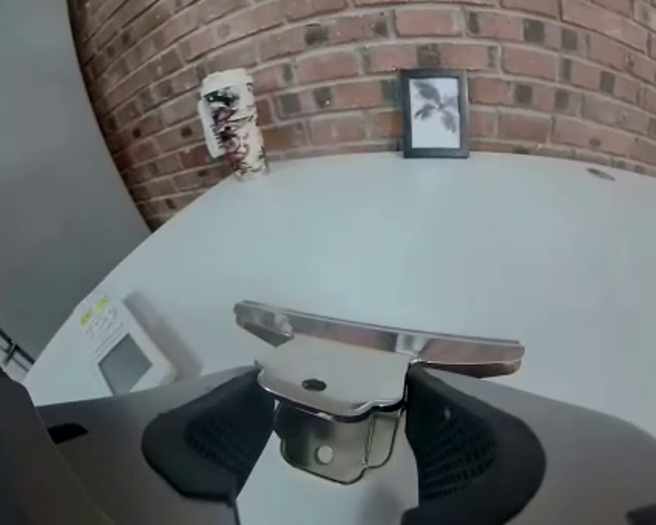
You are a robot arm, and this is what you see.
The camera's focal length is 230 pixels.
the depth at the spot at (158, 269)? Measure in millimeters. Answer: around 226 mm
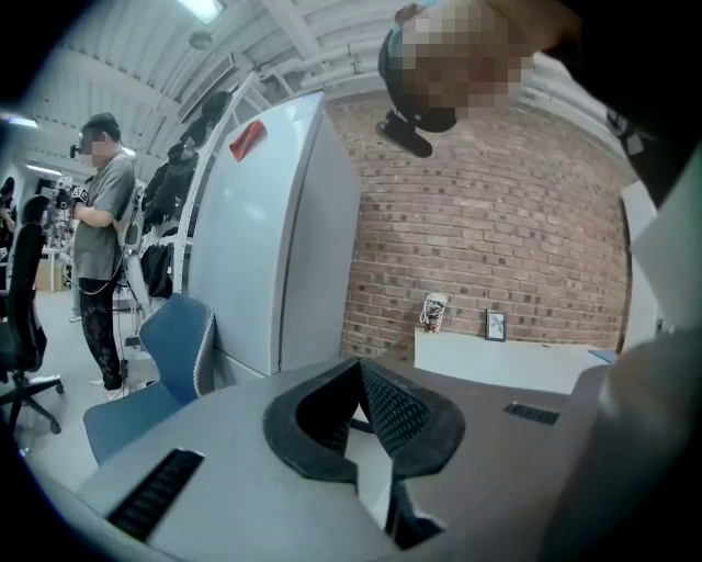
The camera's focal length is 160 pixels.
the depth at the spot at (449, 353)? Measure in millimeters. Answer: around 490 mm
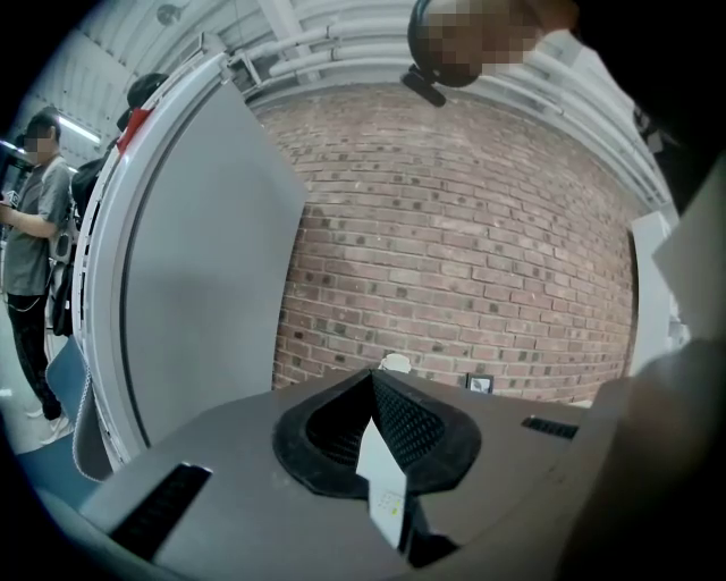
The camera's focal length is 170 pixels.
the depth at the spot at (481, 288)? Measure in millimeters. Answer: around 554 mm
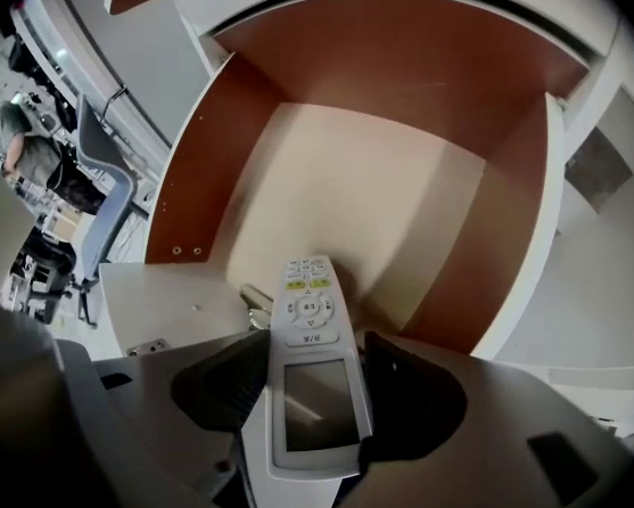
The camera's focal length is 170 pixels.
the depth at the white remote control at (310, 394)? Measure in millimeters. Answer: around 67 mm
